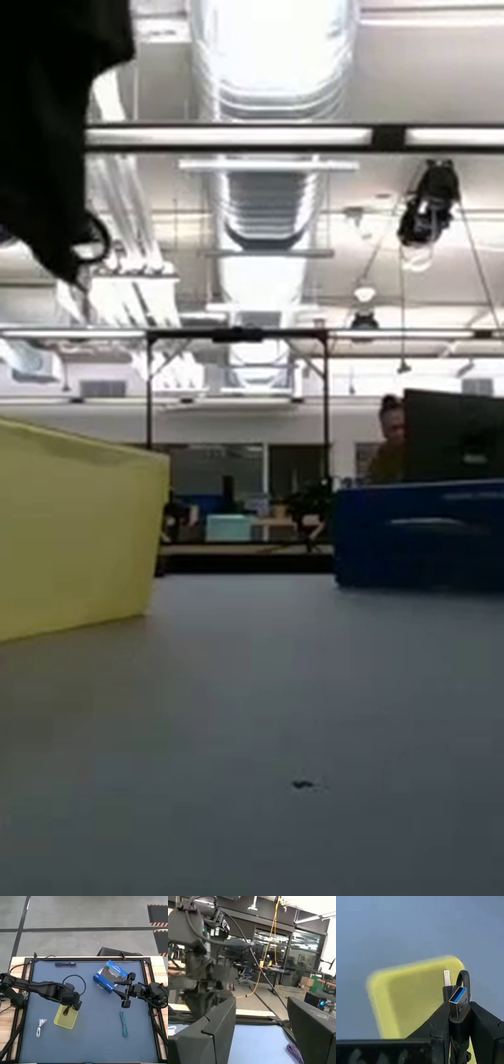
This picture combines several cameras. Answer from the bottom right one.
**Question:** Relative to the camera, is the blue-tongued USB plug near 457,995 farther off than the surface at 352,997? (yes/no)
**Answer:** no

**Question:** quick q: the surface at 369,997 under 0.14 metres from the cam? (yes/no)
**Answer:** no

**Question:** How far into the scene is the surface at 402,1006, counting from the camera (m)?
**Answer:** 0.277 metres

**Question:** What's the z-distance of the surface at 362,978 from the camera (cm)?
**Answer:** 27.2 centimetres

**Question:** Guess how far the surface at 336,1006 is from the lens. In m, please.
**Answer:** 0.271 metres

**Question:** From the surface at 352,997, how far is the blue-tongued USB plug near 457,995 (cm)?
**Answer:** 22.9 centimetres

